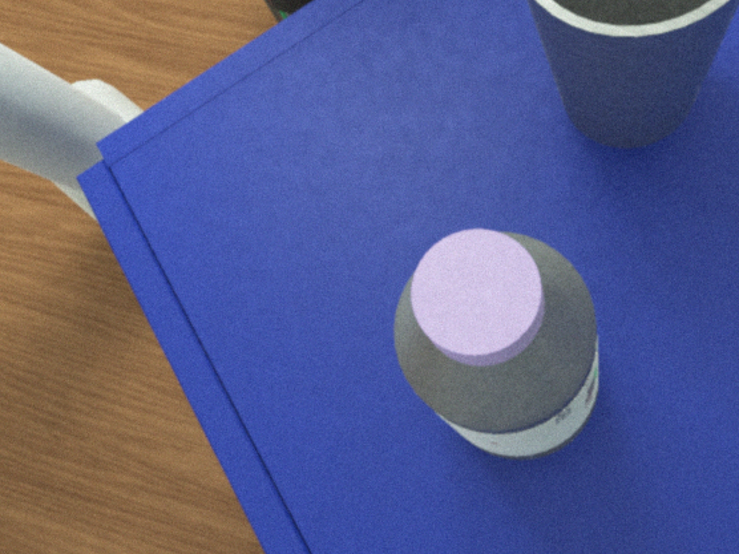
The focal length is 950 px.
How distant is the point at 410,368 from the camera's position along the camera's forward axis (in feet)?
0.824

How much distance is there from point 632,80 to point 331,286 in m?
0.134

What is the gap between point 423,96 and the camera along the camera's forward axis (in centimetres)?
37.1

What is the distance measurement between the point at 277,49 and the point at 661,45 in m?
0.180

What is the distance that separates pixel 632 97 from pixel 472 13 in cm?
10.2

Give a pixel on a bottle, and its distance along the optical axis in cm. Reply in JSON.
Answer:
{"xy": [500, 342], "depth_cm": 21.4}

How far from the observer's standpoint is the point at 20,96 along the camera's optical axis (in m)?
0.484

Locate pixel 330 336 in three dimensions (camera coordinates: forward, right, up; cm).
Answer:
(35.2, -1.4, -2.2)

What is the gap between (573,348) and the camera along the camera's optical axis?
0.239 metres

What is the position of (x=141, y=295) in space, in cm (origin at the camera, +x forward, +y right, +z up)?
(37.5, -8.9, -0.7)

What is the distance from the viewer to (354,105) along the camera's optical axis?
0.377m

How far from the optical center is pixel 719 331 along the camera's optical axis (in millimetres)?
321

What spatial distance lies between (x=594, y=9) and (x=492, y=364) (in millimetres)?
170

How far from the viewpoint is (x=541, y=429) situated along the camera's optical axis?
10.37 inches

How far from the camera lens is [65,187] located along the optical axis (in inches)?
23.31
